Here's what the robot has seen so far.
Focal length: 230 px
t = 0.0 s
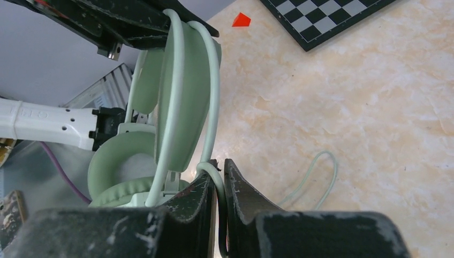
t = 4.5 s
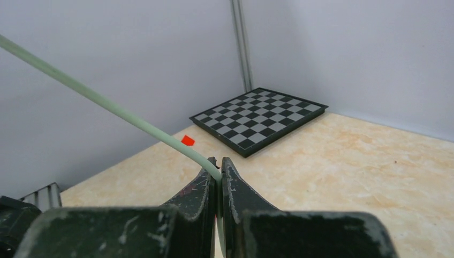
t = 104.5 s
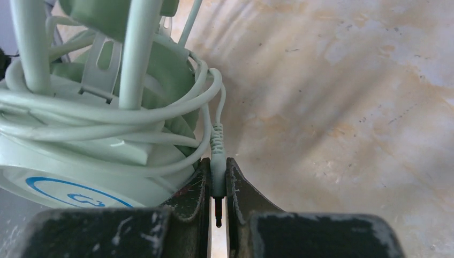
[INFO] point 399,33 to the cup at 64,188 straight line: 20.8 centimetres
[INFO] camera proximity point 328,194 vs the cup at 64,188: the cup at 64,188
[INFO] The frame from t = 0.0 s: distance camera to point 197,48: 17.4 centimetres
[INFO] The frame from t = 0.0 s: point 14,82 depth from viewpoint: 59.3 centimetres
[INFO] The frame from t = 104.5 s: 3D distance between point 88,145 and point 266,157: 12.7 centimetres
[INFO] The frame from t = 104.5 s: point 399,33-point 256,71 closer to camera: point 399,33
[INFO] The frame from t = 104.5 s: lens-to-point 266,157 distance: 18.0 centimetres
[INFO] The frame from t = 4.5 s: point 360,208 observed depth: 39.1 centimetres
